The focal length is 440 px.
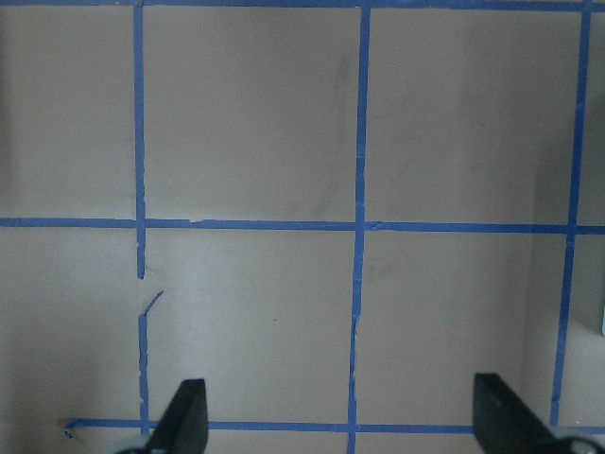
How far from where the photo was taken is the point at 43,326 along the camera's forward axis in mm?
509

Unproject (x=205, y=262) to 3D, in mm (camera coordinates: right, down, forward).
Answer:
(-117, 44, 500)

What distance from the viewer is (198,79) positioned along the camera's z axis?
47.8 centimetres

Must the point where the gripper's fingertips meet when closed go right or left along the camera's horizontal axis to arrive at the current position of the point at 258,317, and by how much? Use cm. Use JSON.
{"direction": "left", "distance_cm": 6.9}

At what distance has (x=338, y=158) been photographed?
48.7 centimetres

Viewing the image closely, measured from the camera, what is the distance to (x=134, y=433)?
52.3cm

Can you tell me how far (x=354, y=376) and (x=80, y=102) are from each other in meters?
0.439

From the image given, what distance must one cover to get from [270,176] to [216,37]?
0.526 ft

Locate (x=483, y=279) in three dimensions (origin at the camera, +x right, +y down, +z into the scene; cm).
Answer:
(20.1, 6.4, 50.2)

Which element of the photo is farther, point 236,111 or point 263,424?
point 263,424

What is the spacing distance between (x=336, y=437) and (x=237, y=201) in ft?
0.998

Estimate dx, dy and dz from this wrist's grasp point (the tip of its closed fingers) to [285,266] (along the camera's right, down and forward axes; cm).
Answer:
(-3.6, -1.2, 34.1)

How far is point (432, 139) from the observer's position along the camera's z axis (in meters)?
0.484

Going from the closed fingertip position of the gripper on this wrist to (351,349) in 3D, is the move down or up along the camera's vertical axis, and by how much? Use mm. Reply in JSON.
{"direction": "down", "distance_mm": 87}

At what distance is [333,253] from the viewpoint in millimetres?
499

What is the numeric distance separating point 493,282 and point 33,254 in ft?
1.736

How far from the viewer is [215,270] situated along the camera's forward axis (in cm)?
50.1

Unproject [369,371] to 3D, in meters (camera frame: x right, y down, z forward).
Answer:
(0.072, 0.173, 0.514)

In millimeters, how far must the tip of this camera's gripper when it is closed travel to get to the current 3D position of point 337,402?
390

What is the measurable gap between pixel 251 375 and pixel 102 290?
0.199m

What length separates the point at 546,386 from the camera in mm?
515

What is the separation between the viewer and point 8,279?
50.2 cm

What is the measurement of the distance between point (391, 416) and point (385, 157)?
0.306m

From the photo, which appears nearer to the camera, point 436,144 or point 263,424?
point 436,144

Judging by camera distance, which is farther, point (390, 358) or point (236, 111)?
point (390, 358)
